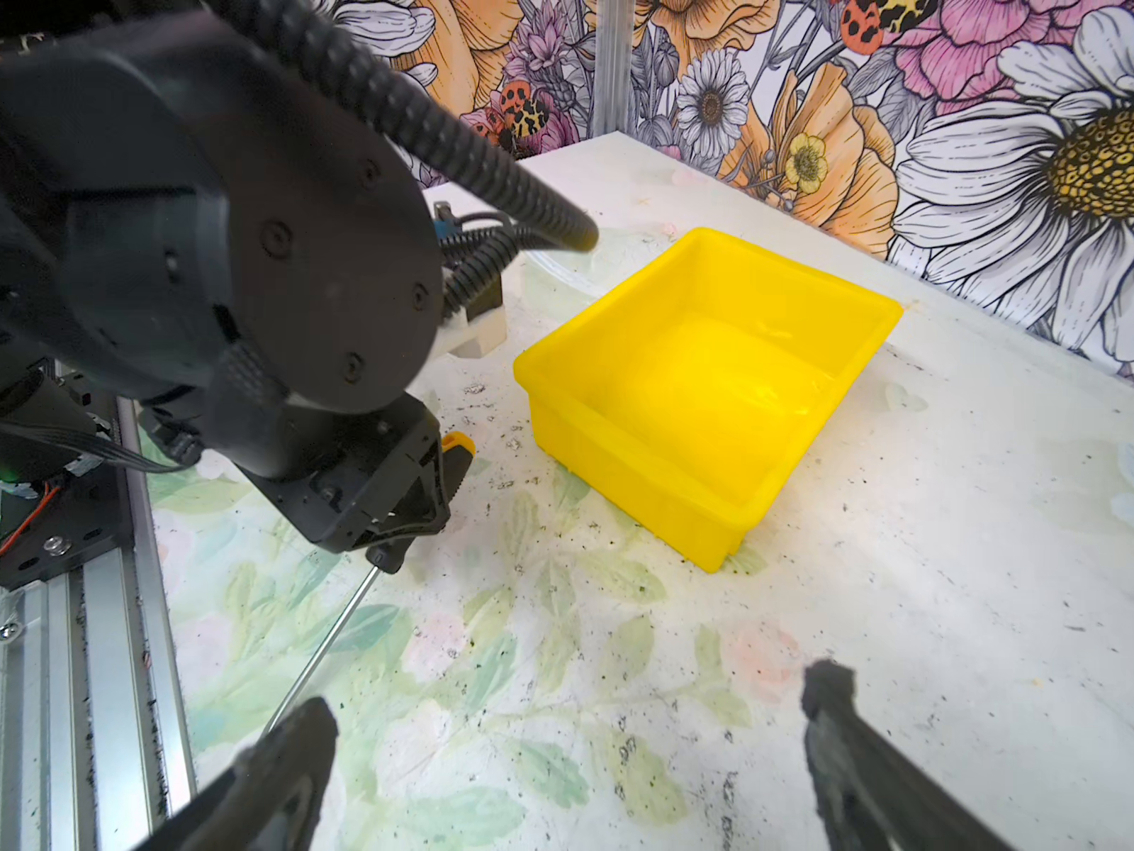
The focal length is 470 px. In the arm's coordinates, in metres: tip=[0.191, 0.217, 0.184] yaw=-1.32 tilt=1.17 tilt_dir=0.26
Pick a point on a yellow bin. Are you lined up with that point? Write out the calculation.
Yellow bin: pixel (688, 388)
Where the gripper would land if it went straight down: (570, 809)
Error right in the image: about 0.102 m
Error up in the image: about 0.270 m
Image right, in the arm's axes = (cos(yaw), sin(yaw)) = (cos(-1.32), sin(-1.32)) = (0.248, -0.969)
Image up, in the arm's axes = (-sin(yaw), cos(yaw)) = (0.969, 0.248)
Move = error right * image right + error up * image up = 0.102 * (0.248, -0.969) + 0.270 * (0.969, 0.248) = (0.287, -0.032) m
Target = tip + move = (0.191, 0.217) + (0.287, -0.032) = (0.478, 0.185) m
Length of the move = sqrt(0.287^2 + (-0.032)^2) = 0.289 m
Lined up (within 0.02 m)? 0.289 >= 0.02, so no
